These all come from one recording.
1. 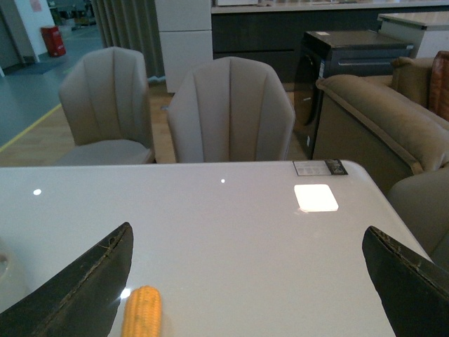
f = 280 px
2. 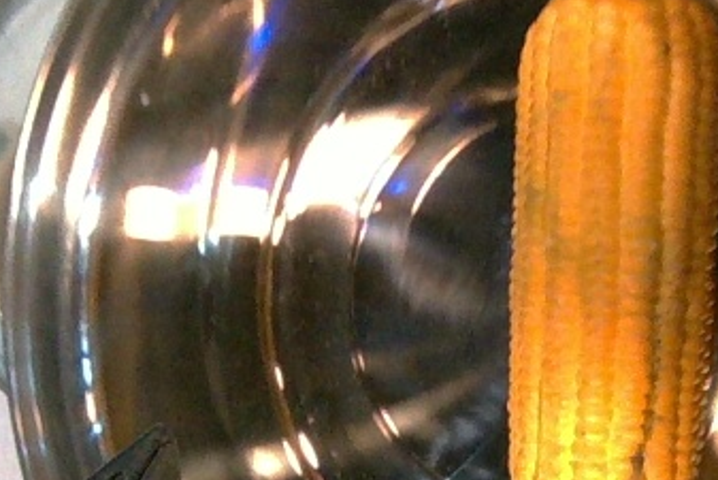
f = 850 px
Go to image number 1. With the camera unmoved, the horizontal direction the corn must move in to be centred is right.
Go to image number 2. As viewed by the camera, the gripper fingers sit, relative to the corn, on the left.
